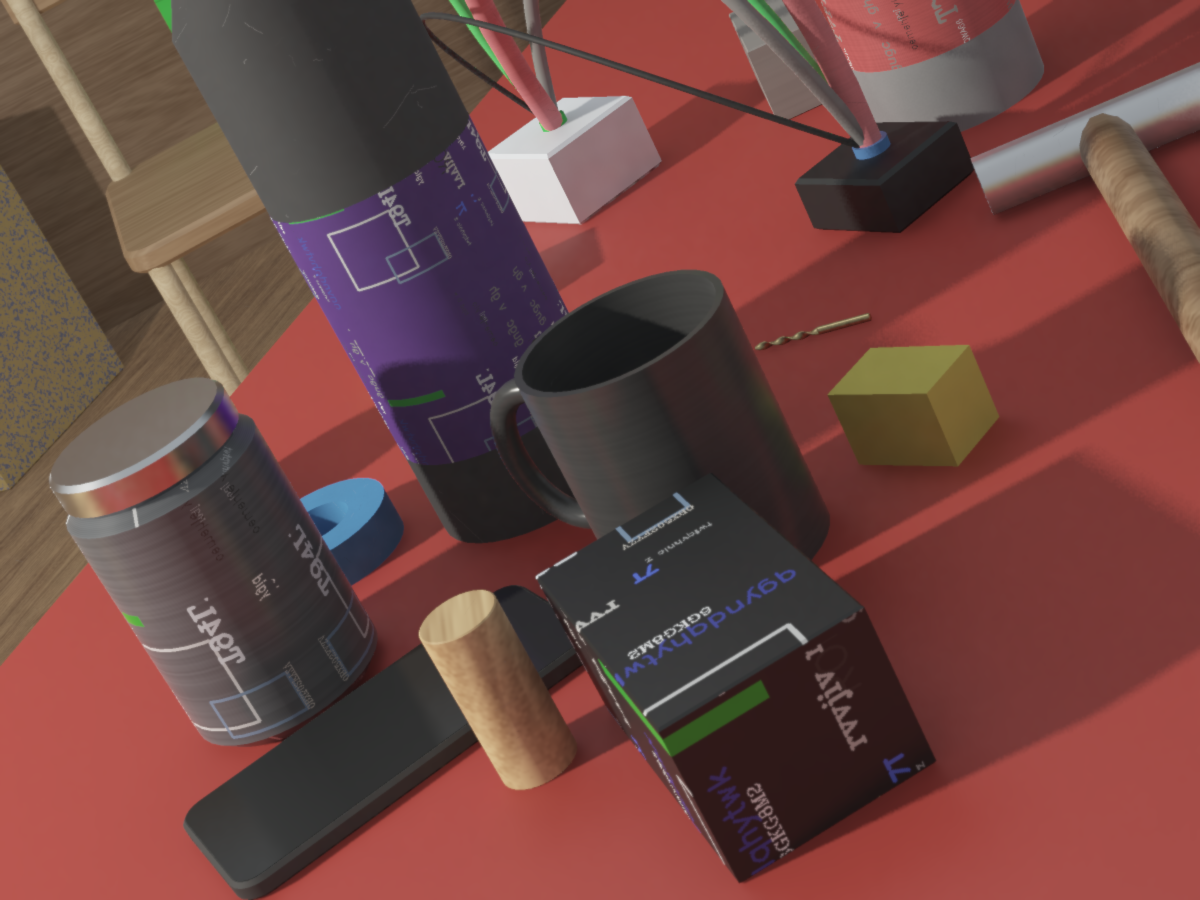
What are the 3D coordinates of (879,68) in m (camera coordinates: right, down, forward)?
(0.134, -0.183, 1.045)

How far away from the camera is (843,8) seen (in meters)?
1.038

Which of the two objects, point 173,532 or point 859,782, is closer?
point 859,782

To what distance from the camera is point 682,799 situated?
65.8 cm

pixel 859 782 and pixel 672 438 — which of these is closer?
pixel 859 782

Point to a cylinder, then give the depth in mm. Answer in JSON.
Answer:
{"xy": [498, 689], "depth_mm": 707}

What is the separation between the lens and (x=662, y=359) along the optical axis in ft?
2.376

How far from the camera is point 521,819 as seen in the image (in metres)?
0.712

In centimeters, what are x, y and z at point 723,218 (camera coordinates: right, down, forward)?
(6.1, -11.5, 108.7)

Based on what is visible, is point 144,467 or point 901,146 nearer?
point 144,467

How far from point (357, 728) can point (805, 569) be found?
0.716 ft

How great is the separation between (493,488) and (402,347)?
0.231 ft

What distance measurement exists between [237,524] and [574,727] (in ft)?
0.485

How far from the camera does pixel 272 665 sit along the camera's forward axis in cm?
81.0

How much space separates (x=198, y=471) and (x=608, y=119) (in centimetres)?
45.2

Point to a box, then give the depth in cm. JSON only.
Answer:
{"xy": [737, 673], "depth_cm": 61.6}

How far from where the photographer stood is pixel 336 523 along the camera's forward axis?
95.6 cm

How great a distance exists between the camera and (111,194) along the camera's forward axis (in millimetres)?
2821

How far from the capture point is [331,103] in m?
0.805
